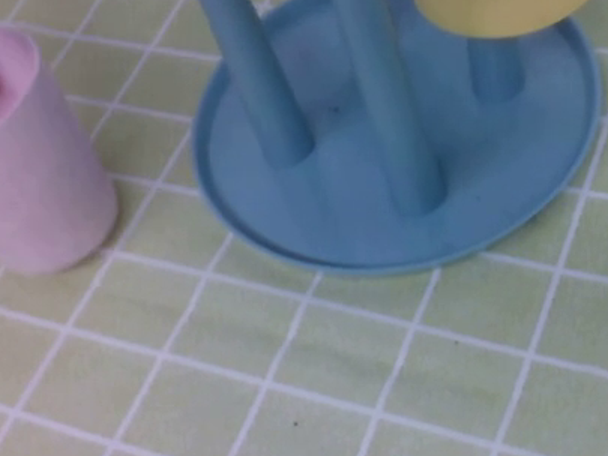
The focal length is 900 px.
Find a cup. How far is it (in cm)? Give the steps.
Pixel: (26, 180)
Edges: (38, 51), (38, 273)
Span in the image = 273 - 51 = 222 px
True span ≈ 10.4 cm
Depth = focal length * true span / span in the image = 900 * 10.4 / 222 = 42.2 cm
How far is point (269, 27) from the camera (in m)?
0.485
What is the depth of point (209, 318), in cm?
40.5
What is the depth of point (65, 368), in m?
0.404
